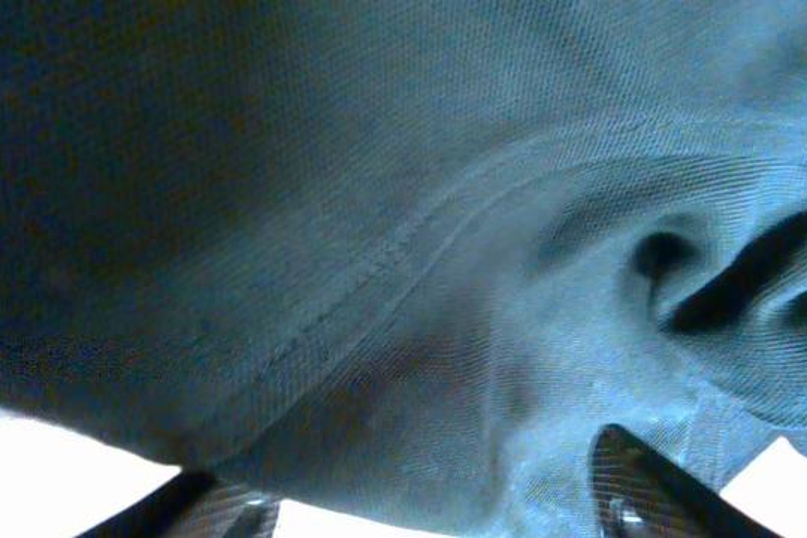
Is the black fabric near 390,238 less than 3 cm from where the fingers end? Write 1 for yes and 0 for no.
0

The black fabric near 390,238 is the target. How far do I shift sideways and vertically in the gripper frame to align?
0.9 cm to the left, then 3.8 cm up

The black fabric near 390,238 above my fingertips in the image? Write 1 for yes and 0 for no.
1

